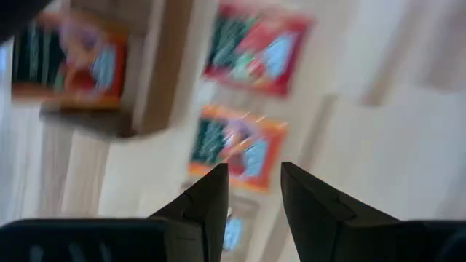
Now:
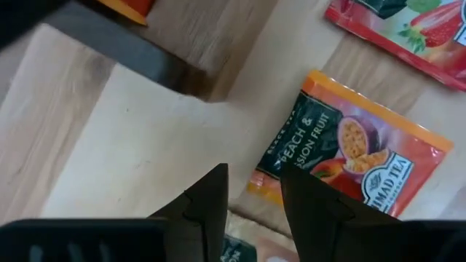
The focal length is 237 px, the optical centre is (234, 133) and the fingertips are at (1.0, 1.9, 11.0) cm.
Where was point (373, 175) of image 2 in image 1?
[247, 152]
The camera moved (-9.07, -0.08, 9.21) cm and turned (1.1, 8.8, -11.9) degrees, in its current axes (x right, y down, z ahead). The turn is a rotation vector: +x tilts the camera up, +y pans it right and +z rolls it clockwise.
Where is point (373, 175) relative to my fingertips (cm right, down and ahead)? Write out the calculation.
Match in image 1: (247, 152)
Lens distortion: small
Without the rotation = (247, 152) rotated by (-1.1, -8.8, 11.9) degrees = (206, 155)
Parallax in x = 206 − 373 = -167 px
Pixels from centre = 206 − 234 = -28 px
Depth = (focal length × move right − pixels from centre × move ahead) ÷ parallax = (237 × (-9.07) − (-28) × 9.21) ÷ (-167) = (-2149.59 − (-257.88)) ÷ (-167) = -1891.71 ÷ (-167) = 11.3 cm
Right of the camera = (x − centre x) × depth ÷ focal length = (373 − 234) × 11.3 ÷ 237 = 6.6 cm
Down from the camera = (y − centre y) × depth ÷ focal length = (175 − 133) × 11.3 ÷ 237 = 2.0 cm
Offset = (right, down, depth) − fingertips = (6.6, 2.0, 11.3) − (1.0, 1.9, 11.0) = (5.6, 0.1, 0.3) cm
Between the fingers? no
